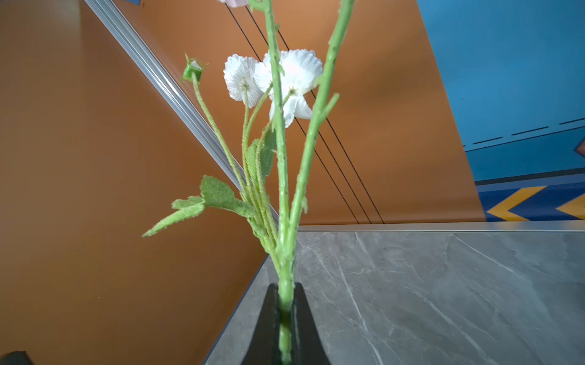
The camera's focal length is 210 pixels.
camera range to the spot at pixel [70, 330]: 437 mm
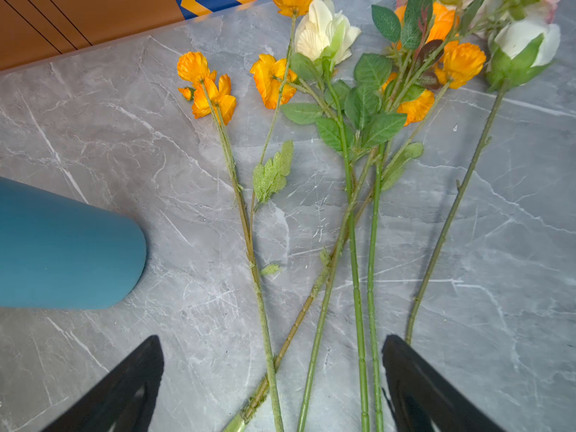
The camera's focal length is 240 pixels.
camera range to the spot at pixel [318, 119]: 287 mm
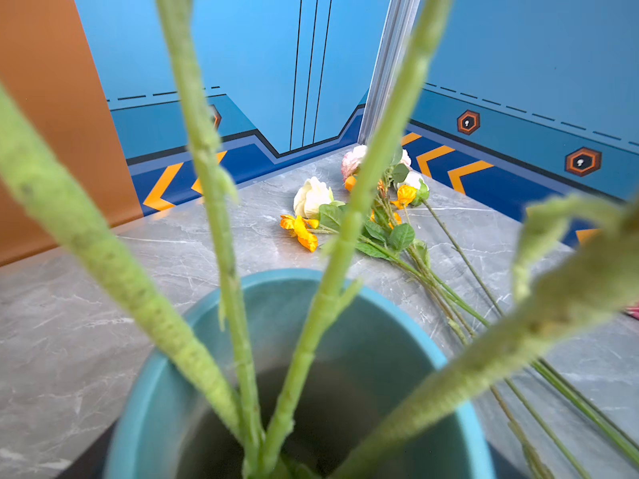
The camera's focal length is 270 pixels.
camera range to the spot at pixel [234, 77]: 419 mm
